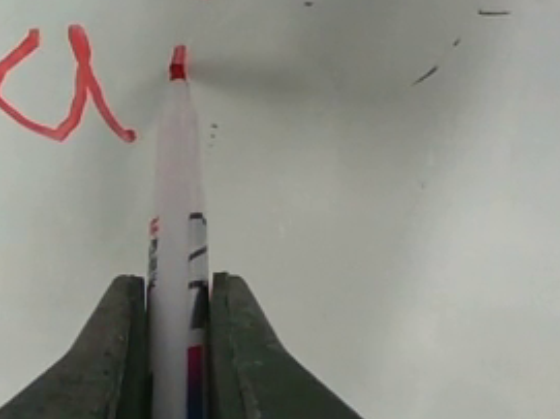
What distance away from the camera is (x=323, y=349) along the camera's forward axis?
0.770ft

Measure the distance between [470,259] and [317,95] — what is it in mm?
55

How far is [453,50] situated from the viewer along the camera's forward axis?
0.559 feet

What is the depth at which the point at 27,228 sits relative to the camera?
0.721ft

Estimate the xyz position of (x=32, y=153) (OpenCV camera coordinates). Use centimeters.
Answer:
(-5.8, -1.3, 20.3)

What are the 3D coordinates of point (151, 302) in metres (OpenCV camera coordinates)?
(-0.019, 0.013, 0.126)

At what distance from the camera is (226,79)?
181mm

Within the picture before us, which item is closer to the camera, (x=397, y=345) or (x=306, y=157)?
(x=306, y=157)

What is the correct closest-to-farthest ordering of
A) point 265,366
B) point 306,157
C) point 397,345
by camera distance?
point 265,366
point 306,157
point 397,345

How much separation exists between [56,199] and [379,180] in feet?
0.252

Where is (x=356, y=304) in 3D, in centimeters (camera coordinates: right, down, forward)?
(1.8, 2.3, 22.2)

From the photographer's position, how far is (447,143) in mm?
185

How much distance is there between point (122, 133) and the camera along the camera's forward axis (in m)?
0.195

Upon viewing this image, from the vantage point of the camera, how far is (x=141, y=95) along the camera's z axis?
7.38 inches

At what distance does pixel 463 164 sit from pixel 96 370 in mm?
110

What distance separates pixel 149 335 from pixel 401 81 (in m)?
0.081

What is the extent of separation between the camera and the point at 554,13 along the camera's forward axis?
163mm

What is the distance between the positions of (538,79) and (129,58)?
8.0 centimetres

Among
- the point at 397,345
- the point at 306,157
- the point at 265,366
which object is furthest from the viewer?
the point at 397,345

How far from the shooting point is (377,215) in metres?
0.201

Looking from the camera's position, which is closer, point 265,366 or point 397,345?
point 265,366

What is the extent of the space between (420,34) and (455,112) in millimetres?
19
